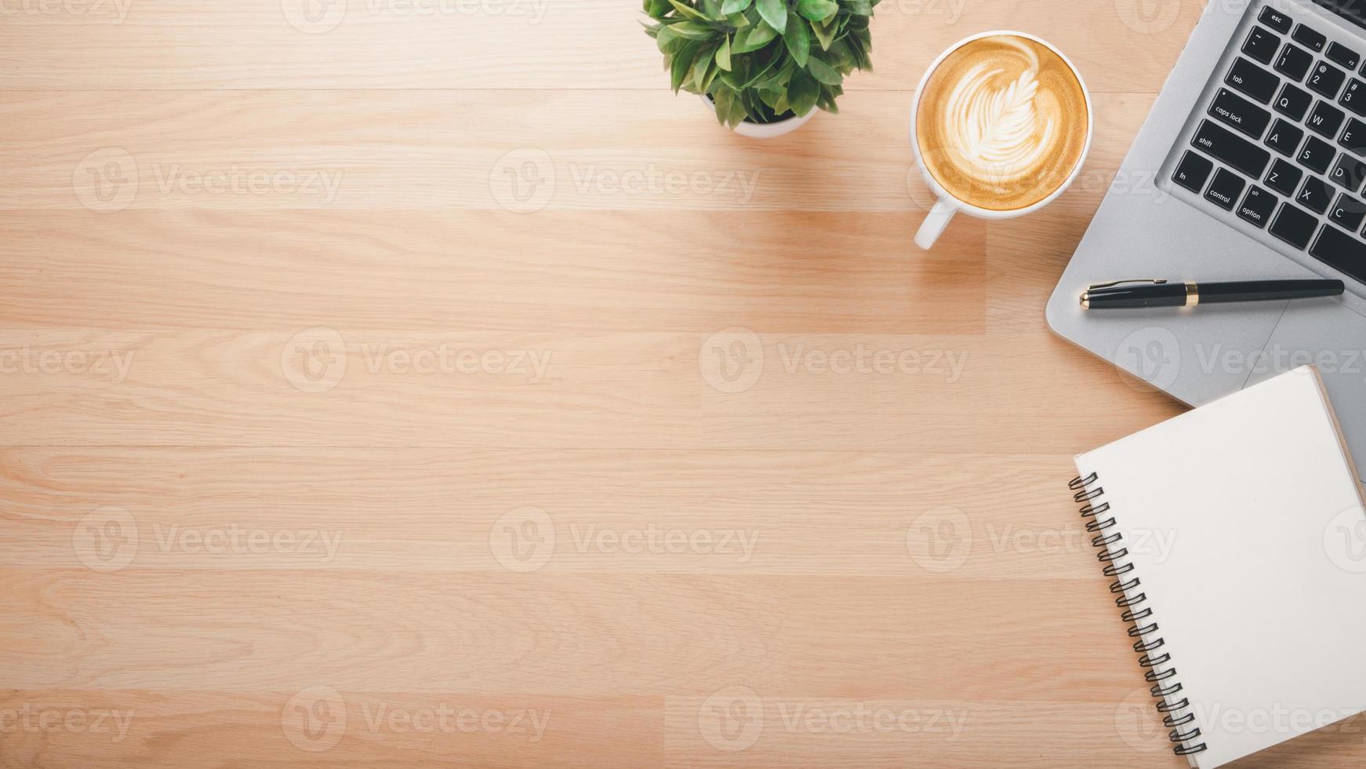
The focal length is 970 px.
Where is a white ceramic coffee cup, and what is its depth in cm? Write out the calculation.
Position in the image: (939, 189)
Opposite edges: (917, 243), (1056, 47)
Span in the image = √((1056 - 917)² + (243 - 47)²) = 240 px
Real span ≈ 12.5 cm
Depth = focal length · real span / span in the image = 970 · 12.5 / 240 = 50.5 cm
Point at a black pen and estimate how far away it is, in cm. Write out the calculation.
Position in the image: (1200, 291)
Opposite edges: (1082, 297), (1342, 286)
Span in the image = √((1342 - 1082)² + (297 - 286)²) = 260 px
Real span ≈ 13.6 cm
Depth = focal length · real span / span in the image = 970 · 13.6 / 260 = 50.7 cm
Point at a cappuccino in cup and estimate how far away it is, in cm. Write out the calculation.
Position in the image: (999, 127)
Opposite edges: (925, 247), (1048, 45)
Span in the image = √((1048 - 925)² + (247 - 45)²) = 237 px
Real span ≈ 12.2 cm
Depth = focal length · real span / span in the image = 970 · 12.2 / 237 = 49.9 cm
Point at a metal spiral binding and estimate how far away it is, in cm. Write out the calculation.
Position in the image: (1135, 615)
Opposite edges: (1078, 475), (1190, 752)
Span in the image = √((1190 - 1078)² + (752 - 475)²) = 299 px
Real span ≈ 16.2 cm
Depth = focal length · real span / span in the image = 970 · 16.2 / 299 = 52.6 cm
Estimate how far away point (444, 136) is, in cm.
55.9
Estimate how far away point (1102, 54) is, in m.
0.547
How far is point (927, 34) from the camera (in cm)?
55.0
